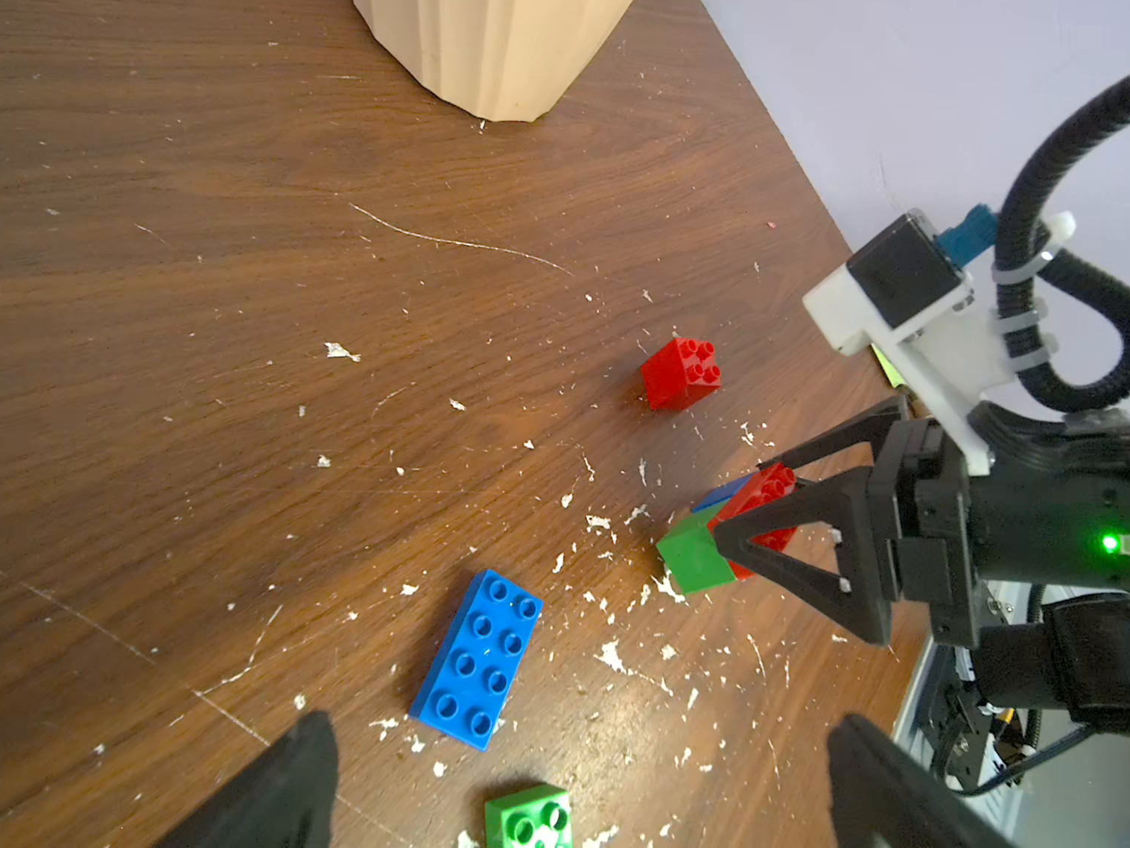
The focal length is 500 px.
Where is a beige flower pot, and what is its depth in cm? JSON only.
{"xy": [494, 26], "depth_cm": 28.4}
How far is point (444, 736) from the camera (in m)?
0.215
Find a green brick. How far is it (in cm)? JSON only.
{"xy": [529, 818], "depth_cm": 20.3}
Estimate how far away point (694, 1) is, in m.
0.633
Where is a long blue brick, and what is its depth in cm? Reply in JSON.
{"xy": [465, 691], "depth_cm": 20.8}
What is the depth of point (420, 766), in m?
0.207
